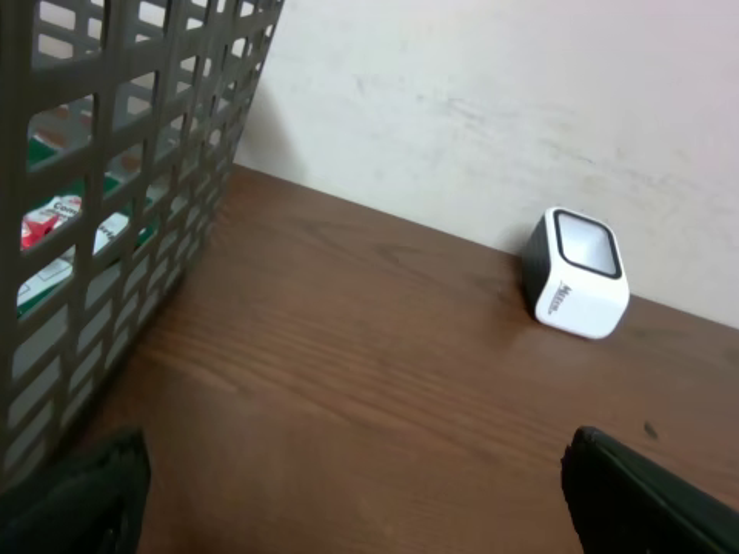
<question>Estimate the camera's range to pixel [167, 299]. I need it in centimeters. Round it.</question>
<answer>Estimated at 36 centimeters.</answer>
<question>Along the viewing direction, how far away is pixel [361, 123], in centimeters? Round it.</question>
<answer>Maybe 57 centimeters.</answer>
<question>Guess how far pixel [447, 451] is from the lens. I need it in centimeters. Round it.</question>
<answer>33 centimeters or so.</answer>
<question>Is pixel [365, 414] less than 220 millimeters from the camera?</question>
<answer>nope</answer>
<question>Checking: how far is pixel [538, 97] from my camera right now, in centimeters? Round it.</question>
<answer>Estimated at 55 centimeters.</answer>
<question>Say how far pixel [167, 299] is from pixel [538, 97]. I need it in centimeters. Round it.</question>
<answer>I get 44 centimeters.</answer>
